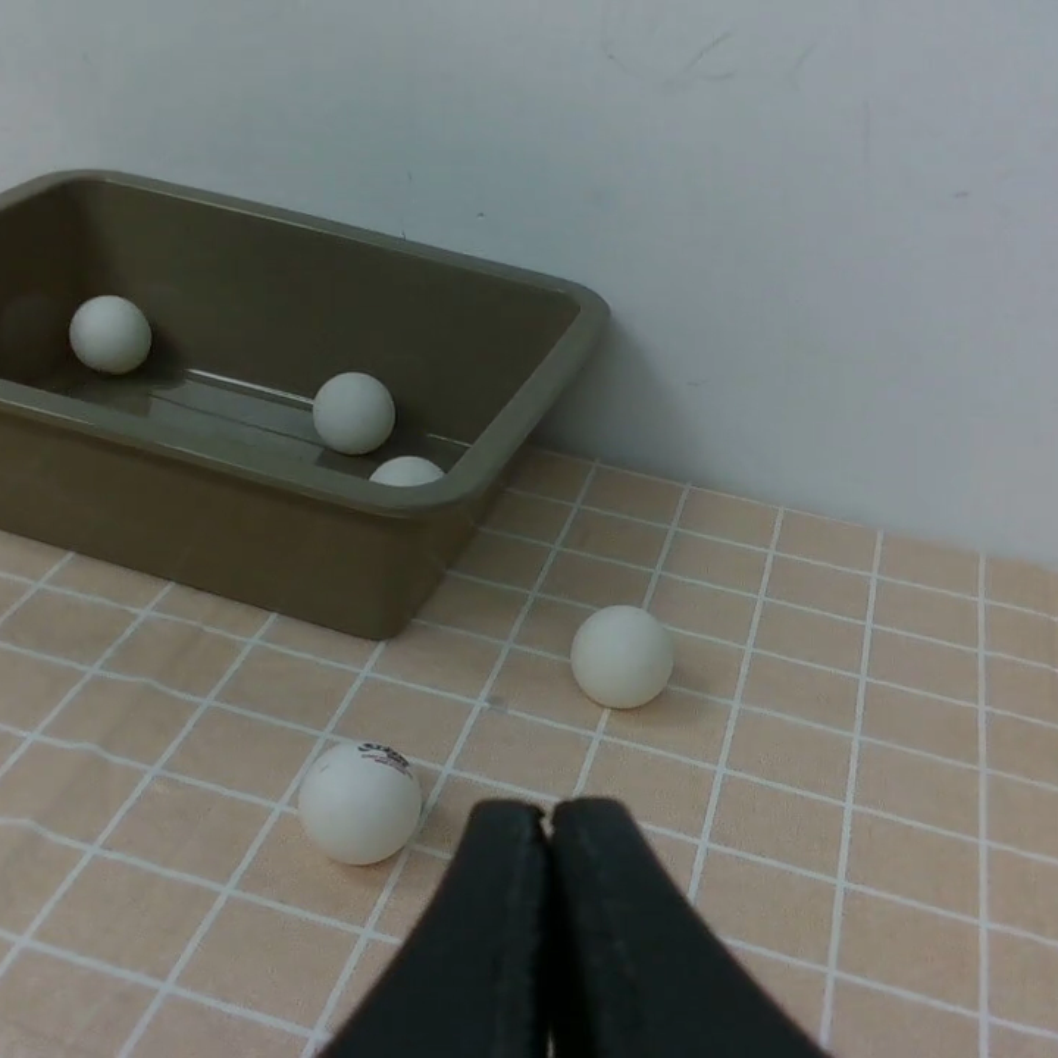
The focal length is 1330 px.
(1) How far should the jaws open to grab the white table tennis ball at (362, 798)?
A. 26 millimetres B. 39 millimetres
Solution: B
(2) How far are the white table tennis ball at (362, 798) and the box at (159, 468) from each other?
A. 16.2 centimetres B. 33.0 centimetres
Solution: A
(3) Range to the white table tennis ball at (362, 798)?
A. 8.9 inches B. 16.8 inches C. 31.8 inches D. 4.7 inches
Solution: B
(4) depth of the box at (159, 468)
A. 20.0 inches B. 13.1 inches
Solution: A
